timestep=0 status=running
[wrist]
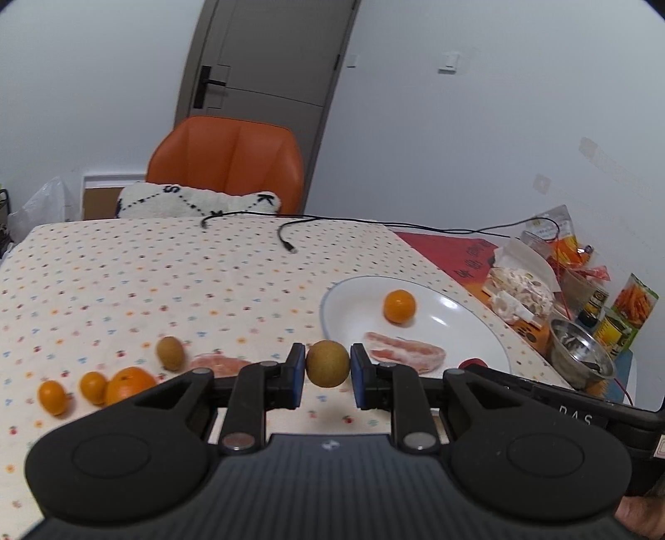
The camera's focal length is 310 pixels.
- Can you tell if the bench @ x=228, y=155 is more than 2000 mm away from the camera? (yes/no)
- No
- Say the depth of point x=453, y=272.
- Roughly 572 mm
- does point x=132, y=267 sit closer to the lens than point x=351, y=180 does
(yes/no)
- Yes
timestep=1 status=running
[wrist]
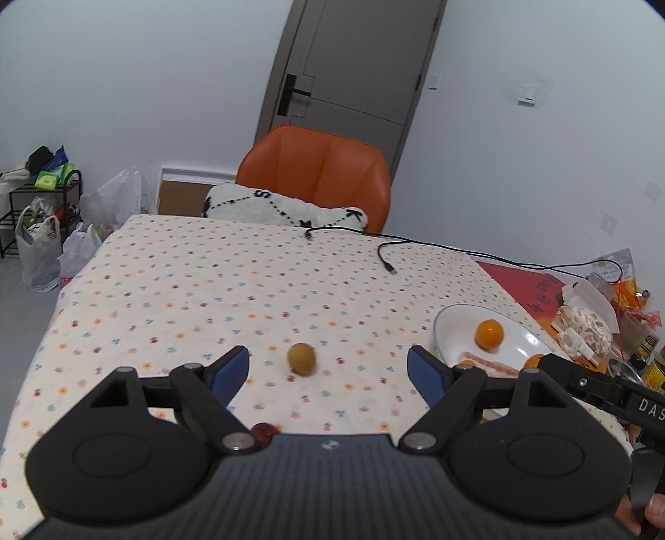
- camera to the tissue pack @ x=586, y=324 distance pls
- Roughly 425 mm
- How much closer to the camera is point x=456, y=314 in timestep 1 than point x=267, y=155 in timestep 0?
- 495 mm
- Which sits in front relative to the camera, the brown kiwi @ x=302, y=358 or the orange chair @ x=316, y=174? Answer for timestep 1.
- The brown kiwi
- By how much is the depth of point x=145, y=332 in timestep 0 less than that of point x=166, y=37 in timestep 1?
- 790 mm
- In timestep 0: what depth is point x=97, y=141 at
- Roughly 1110 mm
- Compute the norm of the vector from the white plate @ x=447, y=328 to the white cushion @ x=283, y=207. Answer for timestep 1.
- Roughly 628 mm
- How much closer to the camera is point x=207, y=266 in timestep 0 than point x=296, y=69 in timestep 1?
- 976 mm
